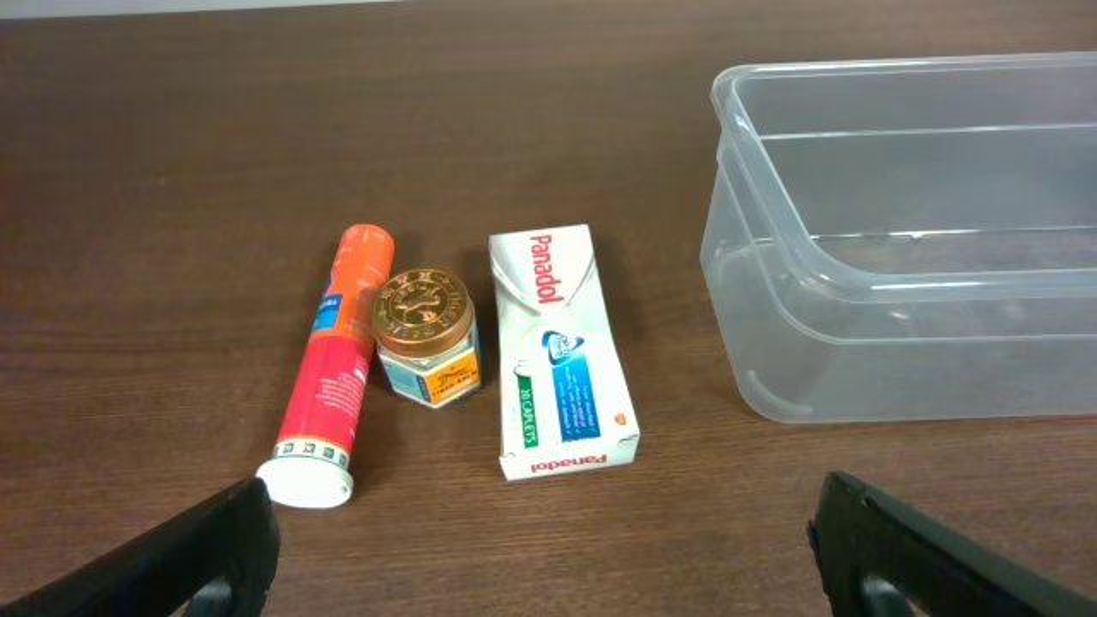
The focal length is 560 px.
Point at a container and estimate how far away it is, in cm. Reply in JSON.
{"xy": [900, 245], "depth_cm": 31.0}
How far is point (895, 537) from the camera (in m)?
0.07
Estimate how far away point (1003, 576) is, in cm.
6.1
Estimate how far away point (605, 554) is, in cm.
20.9
